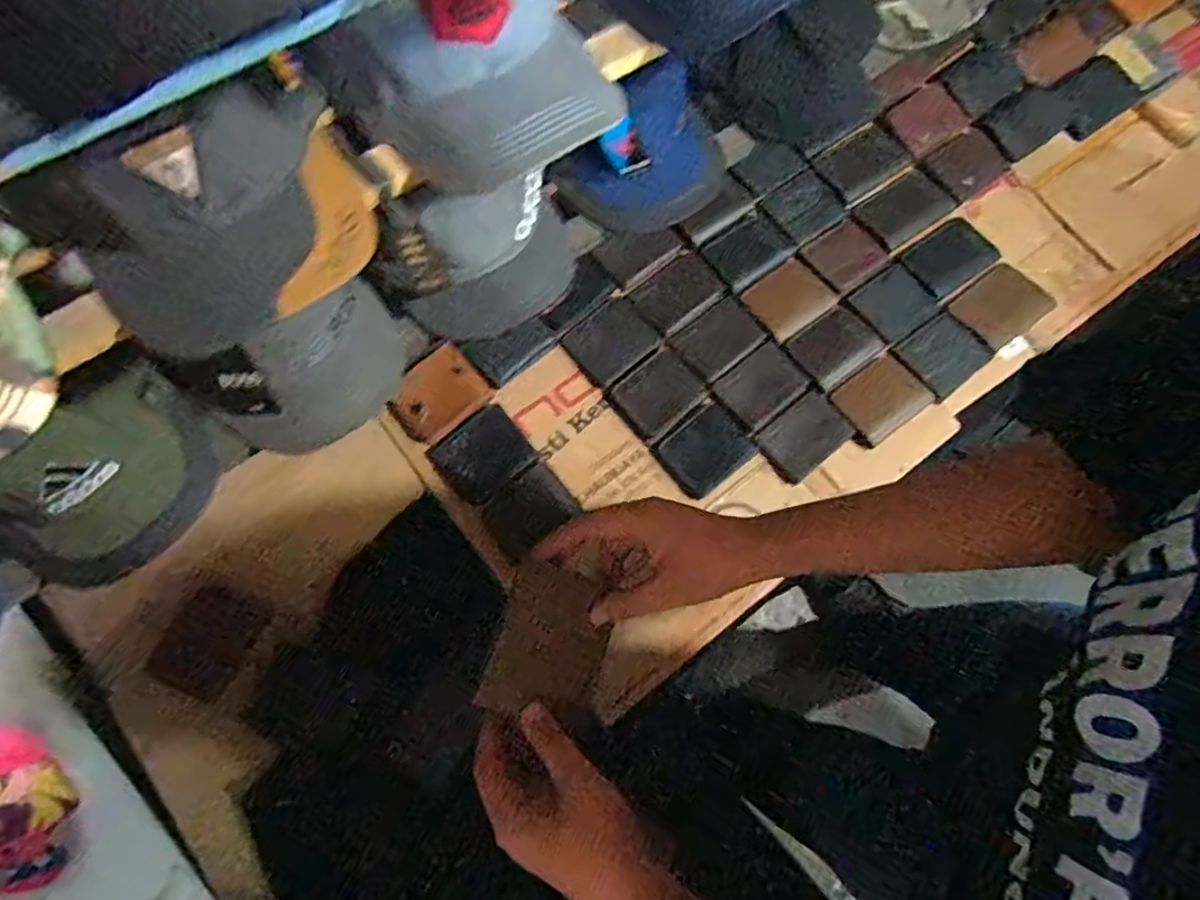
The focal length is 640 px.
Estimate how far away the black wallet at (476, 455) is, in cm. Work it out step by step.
Edges: (446, 484), (517, 427)
Physical span ≈ 11.7 cm
Span in the image = √((517 − 446)² + (484 − 427)²) = 91 px
Depth = focal length × physical span ÷ span in the image = 640 × 11.7 ÷ 91 = 82.3 cm
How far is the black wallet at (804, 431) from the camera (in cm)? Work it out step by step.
Edges: (772, 466), (838, 410)
Physical span ≈ 11.5 cm
Span in the image = √((838 − 772)² + (466 − 410)²) = 87 px
Depth = focal length × physical span ÷ span in the image = 640 × 11.5 ÷ 87 = 84.6 cm
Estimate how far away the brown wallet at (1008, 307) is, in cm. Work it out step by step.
Edges: (973, 332), (1030, 278)
Physical span ≈ 11.3 cm
Span in the image = √((1030 − 973)² + (332 − 278)²) = 79 px
Depth = focal length × physical span ÷ span in the image = 640 × 11.3 ÷ 79 = 91.5 cm
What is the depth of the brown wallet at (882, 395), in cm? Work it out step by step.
Edges: (849, 422), (913, 375)
Physical span ≈ 10.8 cm
Span in the image = √((913 − 849)² + (422 − 375)²) = 79 px
Depth = focal length × physical span ÷ span in the image = 640 × 10.8 ÷ 79 = 87.5 cm
